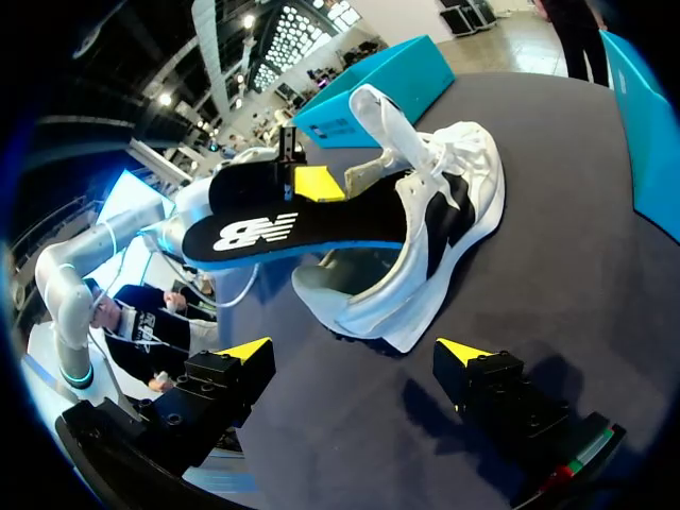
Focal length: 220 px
I'd like to know which is nearer the camera: pixel (487, 122) or pixel (217, 358). Pixel (217, 358)
how far pixel (223, 153) from pixel (191, 170) 4117 mm
distance camera pixel (294, 427) 239 mm
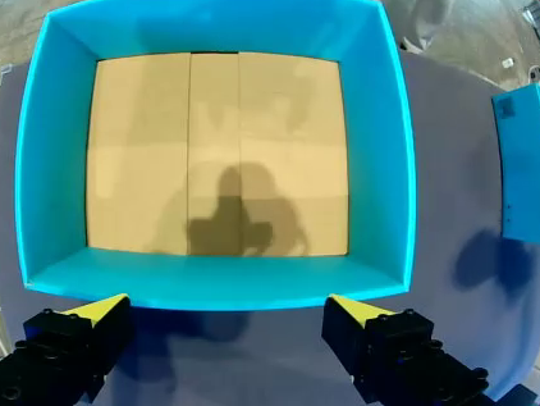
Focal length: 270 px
I'd like to know which is nearer the camera: pixel (443, 164) or pixel (110, 254). Pixel (110, 254)
how far pixel (168, 156) from pixel (155, 243) 112 mm
distance camera pixel (155, 243) 319 mm
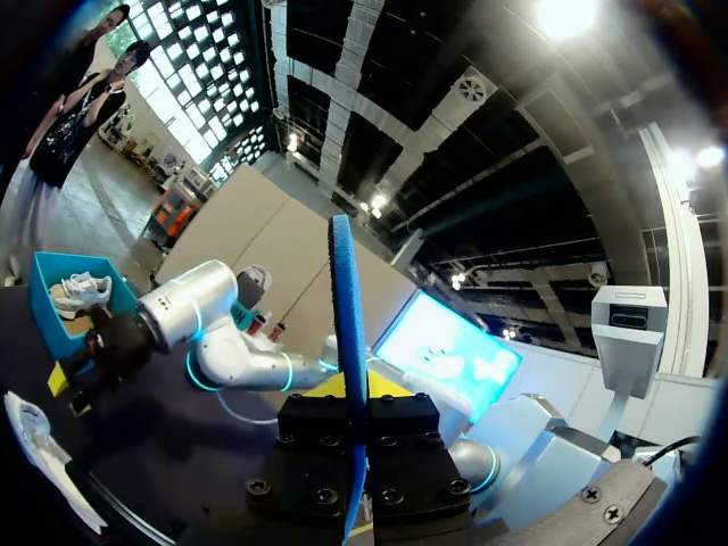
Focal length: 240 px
I'd like to know which is nearer the camera: pixel (567, 319) or pixel (167, 250). Pixel (167, 250)
how far pixel (567, 319) from pixel (257, 223) 8425 mm
distance camera pixel (303, 168) 7981 mm
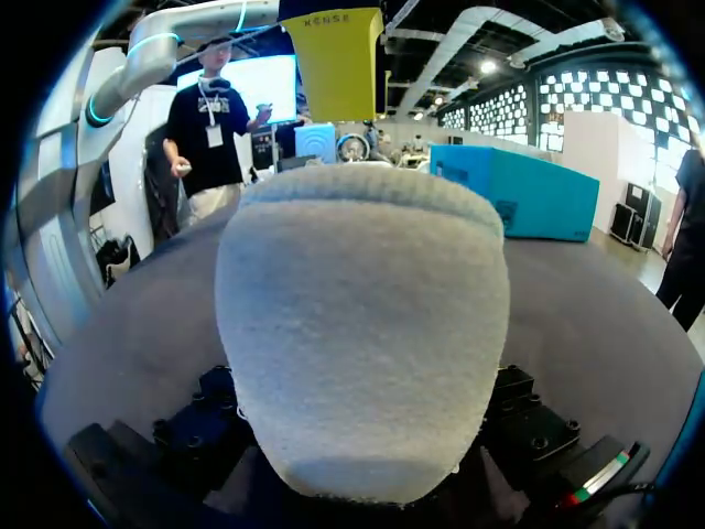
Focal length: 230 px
I'd like to know which is nearer the camera: pixel (290, 133) or pixel (465, 324). Pixel (465, 324)
how far pixel (258, 424) from pixel (462, 135) 7167 mm
distance camera pixel (446, 106) 5828 mm
